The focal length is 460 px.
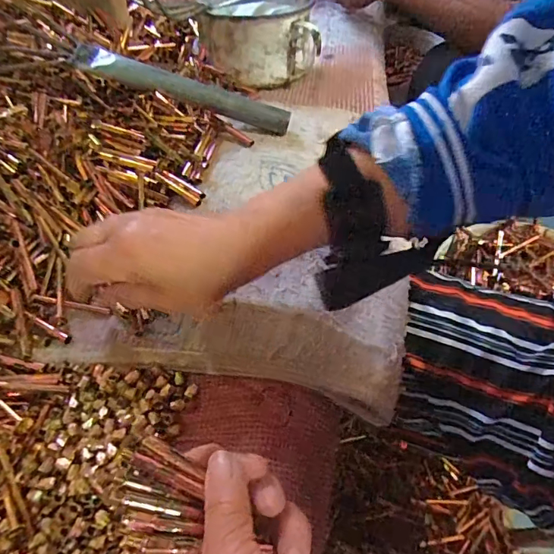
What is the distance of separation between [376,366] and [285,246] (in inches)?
4.57

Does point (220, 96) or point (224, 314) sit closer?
point (224, 314)

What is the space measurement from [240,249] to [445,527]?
0.52 metres

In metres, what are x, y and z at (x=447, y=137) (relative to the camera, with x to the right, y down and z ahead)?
(0.095, -0.078, 0.258)

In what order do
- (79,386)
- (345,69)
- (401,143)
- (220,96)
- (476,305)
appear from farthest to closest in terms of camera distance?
(345,69) → (220,96) → (476,305) → (79,386) → (401,143)

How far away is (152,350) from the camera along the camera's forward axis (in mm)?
328

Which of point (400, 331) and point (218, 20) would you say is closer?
point (400, 331)

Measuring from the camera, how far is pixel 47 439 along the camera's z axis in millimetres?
306

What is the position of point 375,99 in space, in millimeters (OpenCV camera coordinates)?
(119, -215, 556)

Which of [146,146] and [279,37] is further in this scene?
[279,37]

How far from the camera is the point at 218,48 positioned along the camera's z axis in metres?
0.53

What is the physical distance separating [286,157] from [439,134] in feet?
0.69

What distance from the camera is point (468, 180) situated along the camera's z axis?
0.27m

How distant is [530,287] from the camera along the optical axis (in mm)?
621

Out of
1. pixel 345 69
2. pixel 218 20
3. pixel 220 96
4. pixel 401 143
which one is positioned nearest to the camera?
pixel 401 143

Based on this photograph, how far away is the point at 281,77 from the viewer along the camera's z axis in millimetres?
549

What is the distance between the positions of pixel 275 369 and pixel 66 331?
0.17m

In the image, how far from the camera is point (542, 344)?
375 mm

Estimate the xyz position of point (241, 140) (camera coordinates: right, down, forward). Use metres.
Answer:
(-0.035, -0.136, 0.460)

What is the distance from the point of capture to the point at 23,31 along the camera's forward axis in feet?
1.67

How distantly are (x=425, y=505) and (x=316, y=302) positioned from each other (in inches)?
16.11

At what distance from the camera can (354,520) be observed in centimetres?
58.1

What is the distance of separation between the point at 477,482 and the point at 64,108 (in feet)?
2.34
